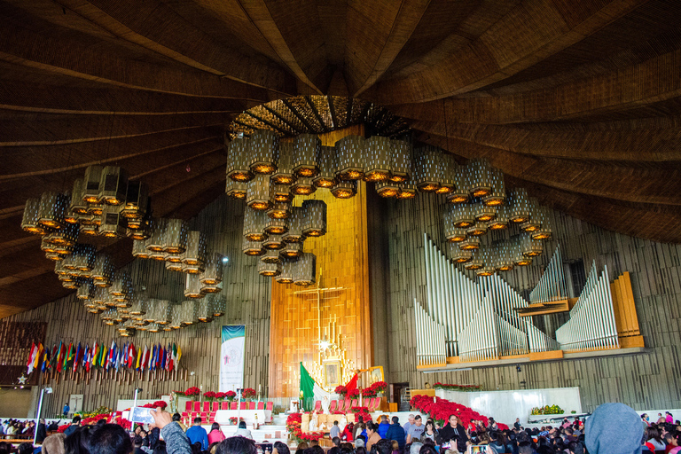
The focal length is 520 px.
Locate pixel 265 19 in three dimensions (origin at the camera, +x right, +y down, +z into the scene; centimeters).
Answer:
(-135, -373, 938)

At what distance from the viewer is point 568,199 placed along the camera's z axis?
54.2ft

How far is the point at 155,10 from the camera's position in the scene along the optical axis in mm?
9578

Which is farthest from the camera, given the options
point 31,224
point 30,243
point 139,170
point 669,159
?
point 30,243

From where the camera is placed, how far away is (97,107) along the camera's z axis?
39.5ft

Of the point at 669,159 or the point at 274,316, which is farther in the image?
the point at 274,316

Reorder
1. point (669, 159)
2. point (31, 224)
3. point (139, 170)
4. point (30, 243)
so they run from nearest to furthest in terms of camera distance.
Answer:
point (669, 159)
point (31, 224)
point (139, 170)
point (30, 243)

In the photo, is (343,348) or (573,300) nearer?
(573,300)

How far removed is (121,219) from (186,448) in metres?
11.9

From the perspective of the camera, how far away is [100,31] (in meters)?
9.77

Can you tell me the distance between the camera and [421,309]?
750 inches

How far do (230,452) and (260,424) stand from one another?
42.1ft

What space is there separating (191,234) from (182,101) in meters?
4.72

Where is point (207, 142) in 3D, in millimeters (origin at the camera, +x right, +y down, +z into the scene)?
(-4544, -2903, 17844)

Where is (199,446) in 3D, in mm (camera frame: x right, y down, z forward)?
(-1484, 2302, 5461)

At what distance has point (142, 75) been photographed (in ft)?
37.4

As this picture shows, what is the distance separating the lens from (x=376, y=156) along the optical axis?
1231 cm

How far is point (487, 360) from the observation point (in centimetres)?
1636

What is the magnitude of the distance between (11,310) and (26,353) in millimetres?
2146

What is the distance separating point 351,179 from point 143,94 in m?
5.52

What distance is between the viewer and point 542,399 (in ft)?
52.9

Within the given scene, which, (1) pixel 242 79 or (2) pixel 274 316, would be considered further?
(2) pixel 274 316

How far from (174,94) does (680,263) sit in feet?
48.9
